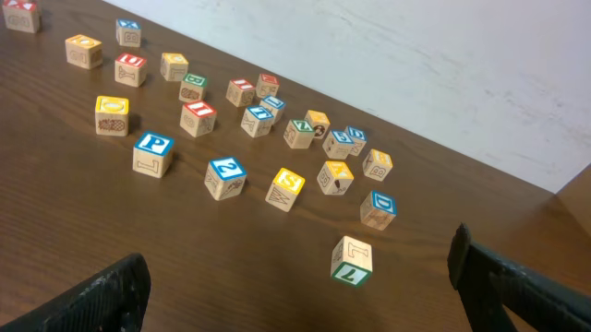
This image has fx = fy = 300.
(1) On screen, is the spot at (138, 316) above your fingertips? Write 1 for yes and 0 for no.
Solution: 0
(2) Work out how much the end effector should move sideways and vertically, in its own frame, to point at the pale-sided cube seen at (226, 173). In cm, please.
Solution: Left: 6.7 cm / down: 6.1 cm
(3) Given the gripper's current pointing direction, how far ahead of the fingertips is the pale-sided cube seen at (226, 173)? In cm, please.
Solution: About 19.5 cm
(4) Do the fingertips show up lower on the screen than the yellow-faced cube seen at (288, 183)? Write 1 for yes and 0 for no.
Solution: 1
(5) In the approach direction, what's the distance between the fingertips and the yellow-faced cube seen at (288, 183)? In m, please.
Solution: About 0.211 m
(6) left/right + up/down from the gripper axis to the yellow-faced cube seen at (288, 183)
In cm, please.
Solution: Left: 0.6 cm / down: 7.9 cm
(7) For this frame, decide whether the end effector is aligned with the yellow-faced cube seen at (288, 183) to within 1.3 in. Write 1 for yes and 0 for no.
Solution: 0
